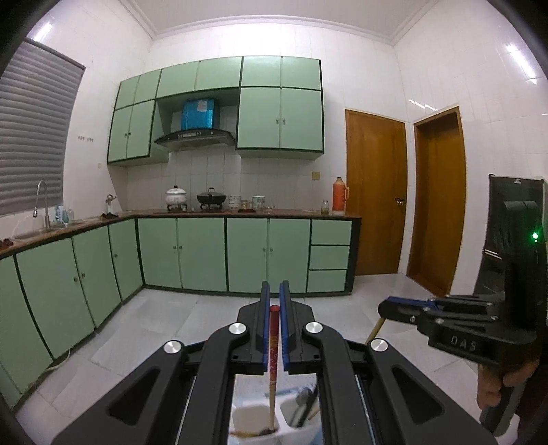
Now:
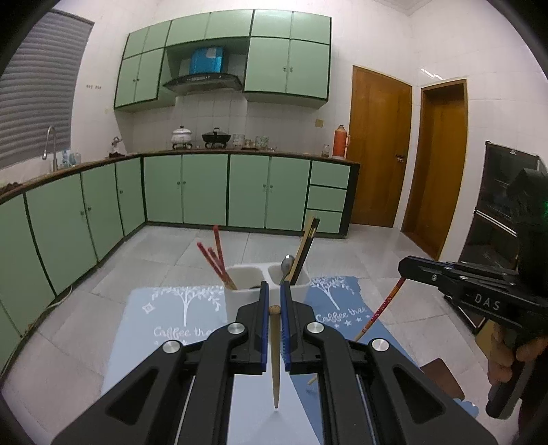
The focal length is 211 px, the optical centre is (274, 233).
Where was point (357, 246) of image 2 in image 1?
[363, 302]
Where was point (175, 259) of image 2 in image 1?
[175, 330]
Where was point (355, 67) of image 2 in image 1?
[347, 111]
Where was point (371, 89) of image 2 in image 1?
[365, 132]
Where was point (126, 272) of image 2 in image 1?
[125, 342]
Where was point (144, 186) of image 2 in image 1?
[139, 248]
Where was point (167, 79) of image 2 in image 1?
[158, 135]
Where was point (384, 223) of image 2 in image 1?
[388, 269]
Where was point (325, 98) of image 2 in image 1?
[321, 150]
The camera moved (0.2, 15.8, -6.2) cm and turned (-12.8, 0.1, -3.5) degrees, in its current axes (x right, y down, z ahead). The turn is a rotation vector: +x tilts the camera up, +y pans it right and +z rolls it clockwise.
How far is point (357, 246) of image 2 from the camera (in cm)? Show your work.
Same point in image 1: (363, 302)
Lens distortion: too large to triangulate
Estimated depth ≈ 196.9 cm
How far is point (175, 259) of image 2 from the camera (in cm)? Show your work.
Same point in image 1: (175, 330)
Lens distortion: too large to triangulate
Estimated depth ≈ 148.8 cm
